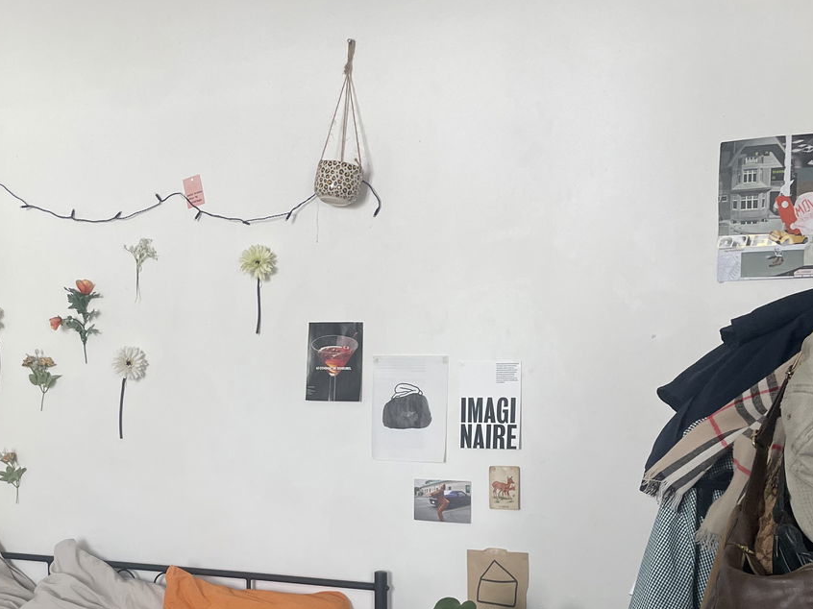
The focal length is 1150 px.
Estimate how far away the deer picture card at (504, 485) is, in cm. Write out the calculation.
Opposite edges: (504, 465), (504, 510)
Actual size ≈ 10.8 cm
Size in the image = 510 − 465 = 45 px
Distance from the camera = focal length × actual size ÷ size in the image = 1150 × 10.8 ÷ 45 = 276.0 cm
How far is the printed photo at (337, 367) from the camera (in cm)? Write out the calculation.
Opposite edges: (334, 322), (334, 401)
Actual size ≈ 20.5 cm
Size in the image = 401 − 322 = 79 px
Distance from the camera = focal length × actual size ÷ size in the image = 1150 × 20.5 ÷ 79 = 298.4 cm
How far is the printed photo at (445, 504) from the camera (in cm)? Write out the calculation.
Opposite edges: (413, 501), (471, 501)
Actual size ≈ 14.3 cm
Size in the image = 471 − 413 = 58 px
Distance from the camera = focal length × actual size ÷ size in the image = 1150 × 14.3 ÷ 58 = 283.5 cm
